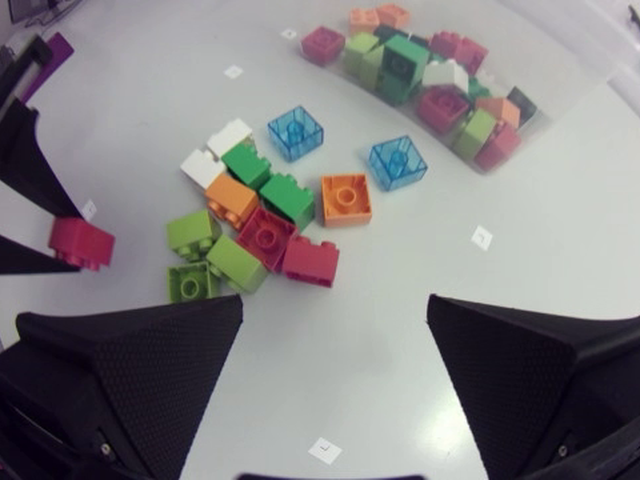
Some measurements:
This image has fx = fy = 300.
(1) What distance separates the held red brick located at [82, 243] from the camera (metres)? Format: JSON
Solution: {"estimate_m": 0.127}
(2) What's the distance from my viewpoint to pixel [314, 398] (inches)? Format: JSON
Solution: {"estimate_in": 7.2}
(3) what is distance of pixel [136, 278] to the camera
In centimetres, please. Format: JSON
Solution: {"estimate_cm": 20.7}
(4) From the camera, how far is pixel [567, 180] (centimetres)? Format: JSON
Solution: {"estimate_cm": 23.0}
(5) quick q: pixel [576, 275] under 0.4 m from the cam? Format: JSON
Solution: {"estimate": true}
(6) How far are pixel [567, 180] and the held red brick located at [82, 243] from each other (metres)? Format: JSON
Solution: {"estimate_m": 0.399}
